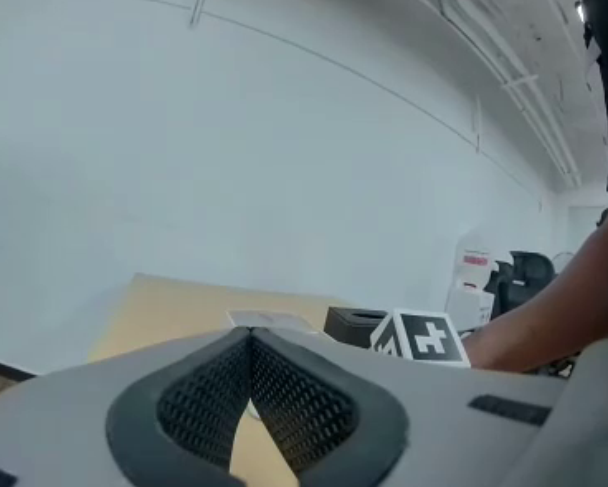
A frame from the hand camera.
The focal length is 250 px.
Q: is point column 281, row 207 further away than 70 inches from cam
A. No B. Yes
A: A
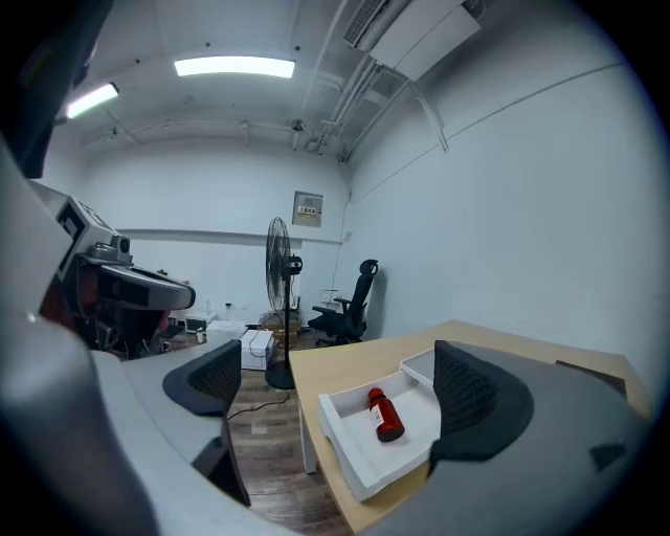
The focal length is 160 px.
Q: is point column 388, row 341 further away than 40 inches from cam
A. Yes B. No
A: B
